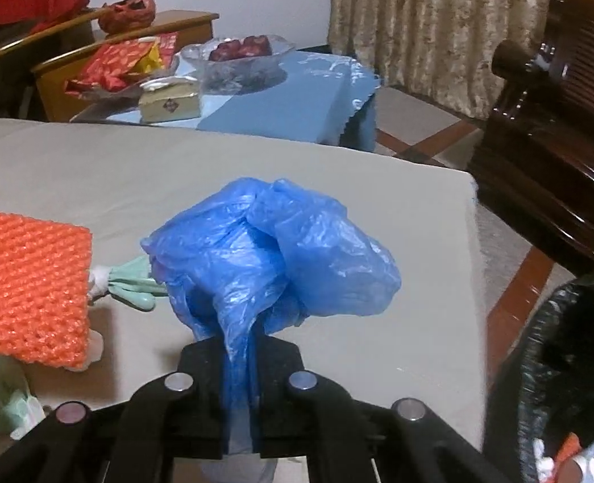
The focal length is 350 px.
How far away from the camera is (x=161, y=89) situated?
22.81 inches

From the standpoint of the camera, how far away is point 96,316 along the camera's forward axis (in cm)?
30.5

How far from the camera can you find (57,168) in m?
0.499

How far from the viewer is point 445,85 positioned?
1911mm

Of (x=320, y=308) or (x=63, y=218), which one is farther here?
(x=63, y=218)

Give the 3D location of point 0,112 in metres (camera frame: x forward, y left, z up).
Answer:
(0.988, 1.213, 0.534)

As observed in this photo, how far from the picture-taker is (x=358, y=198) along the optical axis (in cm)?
44.9

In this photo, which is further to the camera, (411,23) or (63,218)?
(411,23)

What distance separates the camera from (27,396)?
0.708 ft

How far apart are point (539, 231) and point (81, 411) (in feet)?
4.791

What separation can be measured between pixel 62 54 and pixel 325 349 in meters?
1.367

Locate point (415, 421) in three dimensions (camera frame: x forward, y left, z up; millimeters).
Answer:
(69, -28, -41)

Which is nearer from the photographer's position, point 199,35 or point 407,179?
point 407,179

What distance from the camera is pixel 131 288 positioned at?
0.313 metres

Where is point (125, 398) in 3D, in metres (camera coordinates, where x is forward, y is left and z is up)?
(0.249, 0.139, -0.136)

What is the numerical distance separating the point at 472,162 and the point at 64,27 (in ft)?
5.212

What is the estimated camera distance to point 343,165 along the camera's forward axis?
0.500 m

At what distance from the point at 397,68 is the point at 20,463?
247.5 cm

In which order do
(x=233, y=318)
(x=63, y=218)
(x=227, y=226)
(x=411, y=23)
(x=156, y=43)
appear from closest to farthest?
(x=233, y=318)
(x=227, y=226)
(x=63, y=218)
(x=156, y=43)
(x=411, y=23)

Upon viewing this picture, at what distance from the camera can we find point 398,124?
1730 mm

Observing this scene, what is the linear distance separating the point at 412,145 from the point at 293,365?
166.1 centimetres

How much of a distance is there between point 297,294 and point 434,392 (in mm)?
225

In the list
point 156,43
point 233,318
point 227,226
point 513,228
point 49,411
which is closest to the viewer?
point 233,318
